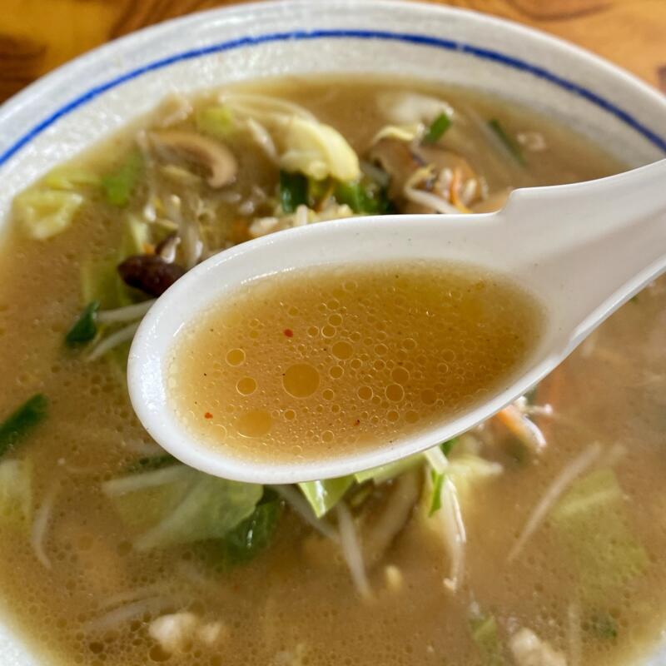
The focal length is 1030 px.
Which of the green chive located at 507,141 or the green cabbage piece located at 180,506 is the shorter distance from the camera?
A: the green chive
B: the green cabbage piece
B: the green cabbage piece
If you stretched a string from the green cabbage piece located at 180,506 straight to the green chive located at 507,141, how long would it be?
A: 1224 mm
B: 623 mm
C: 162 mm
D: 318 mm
C: 162 mm
